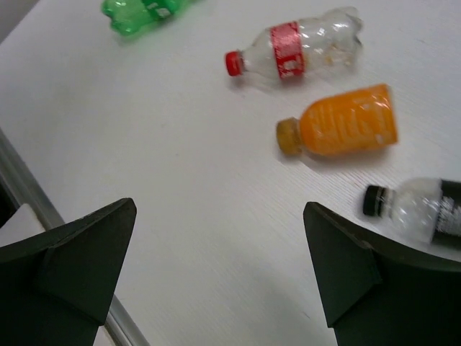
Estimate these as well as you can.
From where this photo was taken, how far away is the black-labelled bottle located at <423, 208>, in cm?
24.4 centimetres

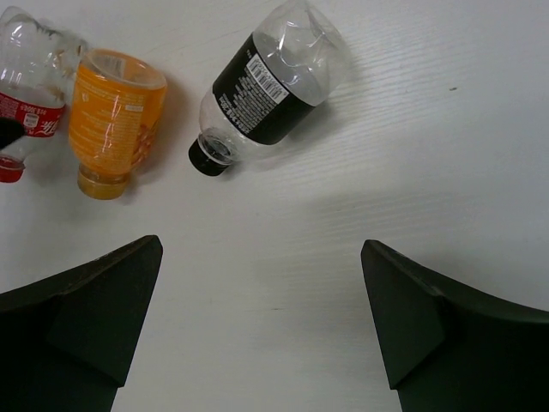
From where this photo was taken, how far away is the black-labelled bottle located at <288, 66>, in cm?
19.1 centimetres

